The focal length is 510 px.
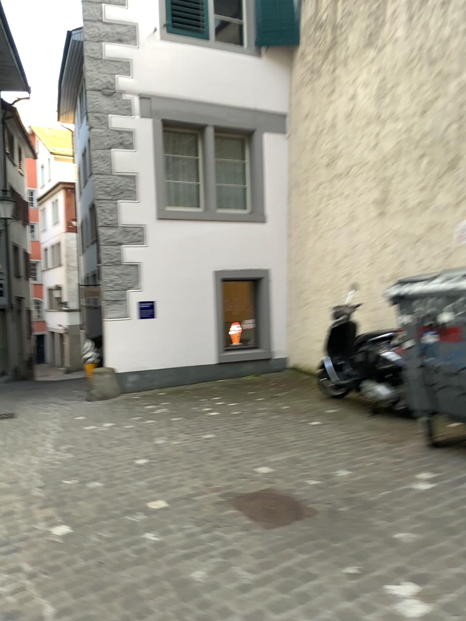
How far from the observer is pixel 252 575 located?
2.31 metres

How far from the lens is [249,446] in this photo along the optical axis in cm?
433

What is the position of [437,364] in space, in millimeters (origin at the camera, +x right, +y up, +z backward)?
(1444, -424, -3627)

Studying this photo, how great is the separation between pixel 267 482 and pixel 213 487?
0.36m

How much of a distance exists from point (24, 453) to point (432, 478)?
355cm

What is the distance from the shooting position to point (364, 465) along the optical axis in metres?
3.57

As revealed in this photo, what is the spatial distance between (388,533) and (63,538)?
1751 mm

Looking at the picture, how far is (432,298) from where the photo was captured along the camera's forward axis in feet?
12.4

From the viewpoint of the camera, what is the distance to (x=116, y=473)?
3.93 meters

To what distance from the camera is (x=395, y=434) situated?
14.0 feet

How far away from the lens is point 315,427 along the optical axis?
4801mm

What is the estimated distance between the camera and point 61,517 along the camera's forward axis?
10.4 feet

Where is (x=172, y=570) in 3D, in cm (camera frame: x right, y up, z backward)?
(-28, -125, -242)

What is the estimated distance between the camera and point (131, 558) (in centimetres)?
257

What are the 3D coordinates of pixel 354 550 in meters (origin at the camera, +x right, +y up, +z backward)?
(0.58, -1.16, -2.42)
